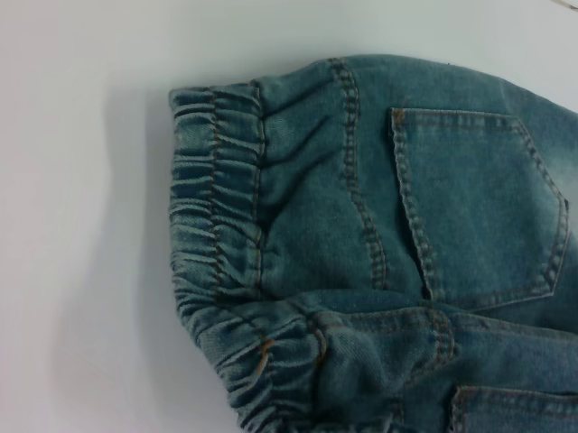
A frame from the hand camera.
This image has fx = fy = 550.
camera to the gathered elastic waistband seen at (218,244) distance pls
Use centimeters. ~22.6 cm
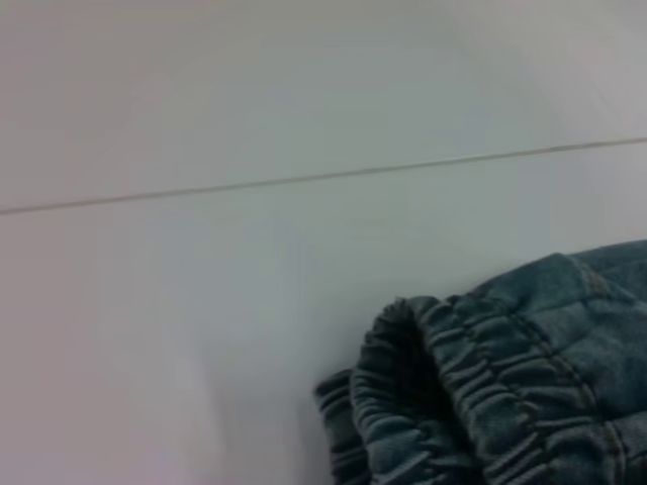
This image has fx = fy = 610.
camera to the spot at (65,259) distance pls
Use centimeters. ~28.9 cm
